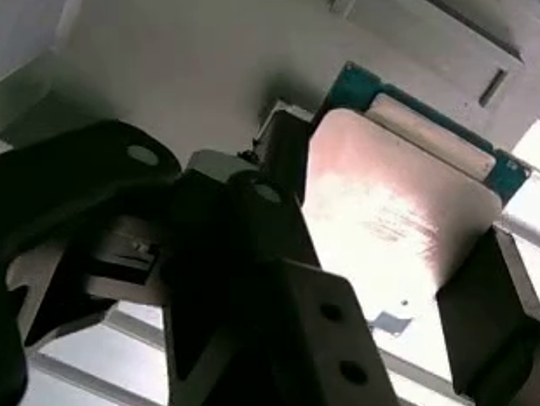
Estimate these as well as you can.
Given the point at column 492, row 86 and the cpu @ column 394, row 204, the farther one from the lens is the point at column 492, row 86.
From the camera's viewpoint, the closer of the point at column 490, row 385 and the point at column 445, row 399 is the point at column 490, row 385.
Measured from the camera, the point at column 425, row 352 is 276 mm away.
The point at column 164, row 150 has a depth from the camera of 113 mm.
The point at column 425, row 352 and the cpu @ column 394, row 204 are 151 mm apart.
